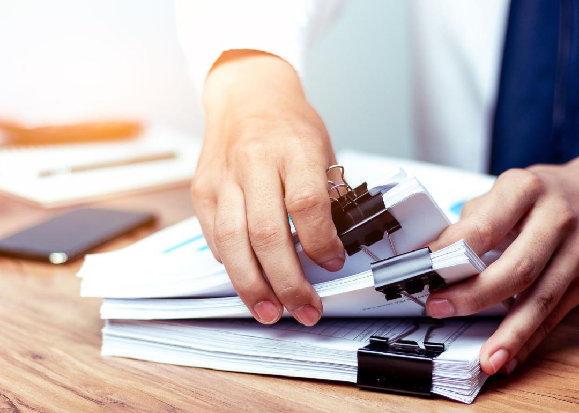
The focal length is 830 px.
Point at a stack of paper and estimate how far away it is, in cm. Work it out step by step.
Position in the image: (237, 342)
Edge pixels: (84, 293), (504, 307)
Size in pixels = sqrt((504 - 84)**2 + (307 - 293)**2) = 420 px
Actual size ~ 23.0 cm
Depth = focal length * actual size / size in pixels = 830 * 23.0 / 420 = 45.5 cm
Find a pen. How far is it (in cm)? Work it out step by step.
Position in the image: (108, 164)
Edge pixels: (38, 174), (176, 155)
Size in pixels = sqrt((176 - 38)**2 + (174 - 155)**2) = 139 px
Actual size ~ 14.0 cm
Depth = focal length * actual size / size in pixels = 830 * 14.0 / 139 = 83.6 cm
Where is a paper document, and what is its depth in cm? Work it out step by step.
Position in the image: (298, 347)
Edge pixels: (105, 338), (478, 353)
Size in pixels = sqrt((478 - 105)**2 + (353 - 338)**2) = 373 px
Actual size ~ 20.2 cm
Depth = focal length * actual size / size in pixels = 830 * 20.2 / 373 = 44.9 cm
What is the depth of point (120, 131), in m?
0.95
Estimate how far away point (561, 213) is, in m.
0.46
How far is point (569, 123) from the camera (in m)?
0.80
